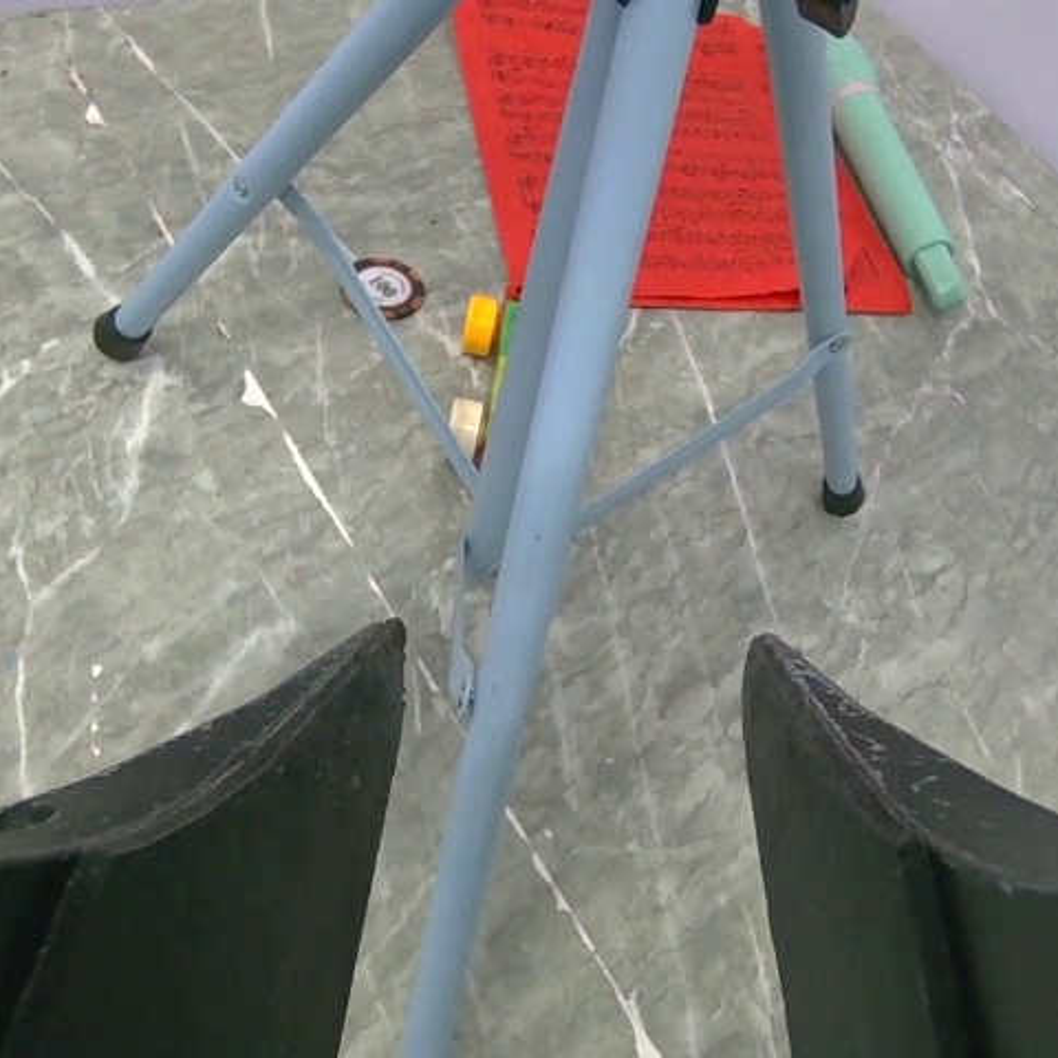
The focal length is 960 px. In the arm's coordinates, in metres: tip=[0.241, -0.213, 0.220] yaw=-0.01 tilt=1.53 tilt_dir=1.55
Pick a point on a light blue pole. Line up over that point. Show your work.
Light blue pole: pixel (651, 56)
Where the gripper would land: (488, 820)
Offset right in the picture ≈ -0.001 m
Offset up in the picture ≈ 0.095 m
Picture right, in the arm's axes = (cos(yaw), sin(yaw)) = (cos(-0.01), sin(-0.01)) = (1.000, -0.010)
Picture up, in the arm's axes = (-sin(yaw), cos(yaw)) = (0.010, 1.000)
Move = offset right · picture right + offset up · picture up = -0.001 · (1.000, -0.010) + 0.095 · (0.010, 1.000) = (0.000, 0.095) m
Target = tip + move = (0.241, -0.213) + (0.000, 0.095) = (0.241, -0.118) m
Length of the move = √(0.000² + 0.095²) = 0.095 m
Lined up before the move (within 0.02 m)? 0.095 ≥ 0.02, so no
